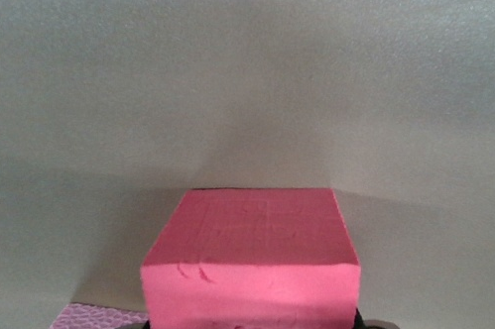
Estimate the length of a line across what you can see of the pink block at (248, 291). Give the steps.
True span ≈ 6.0 cm
Endpoints: (144, 291), (358, 291)
Span in the image = 358 - 144 = 214 px
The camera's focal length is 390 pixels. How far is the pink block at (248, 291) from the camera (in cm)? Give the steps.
Distance = focal length · true span / span in the image = 390 · 6.0 / 214 = 10.9 cm
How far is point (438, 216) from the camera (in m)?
0.167
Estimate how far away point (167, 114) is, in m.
0.152
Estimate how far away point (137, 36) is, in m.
0.142
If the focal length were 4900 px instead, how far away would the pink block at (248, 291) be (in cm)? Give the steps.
Distance = focal length · true span / span in the image = 4900 · 6.0 / 214 = 137.4 cm
